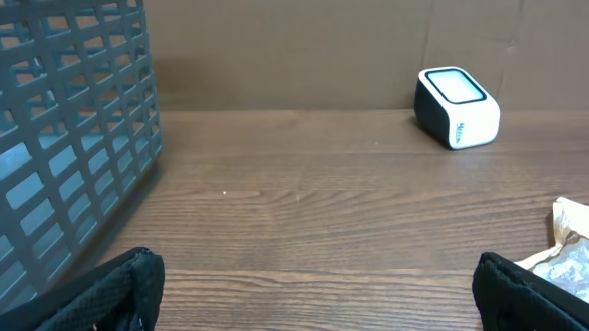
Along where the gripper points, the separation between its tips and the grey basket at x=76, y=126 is 170 mm.
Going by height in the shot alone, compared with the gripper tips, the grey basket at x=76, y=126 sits higher.
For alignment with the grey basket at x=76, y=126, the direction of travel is left.
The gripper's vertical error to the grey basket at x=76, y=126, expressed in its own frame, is 24 mm down.
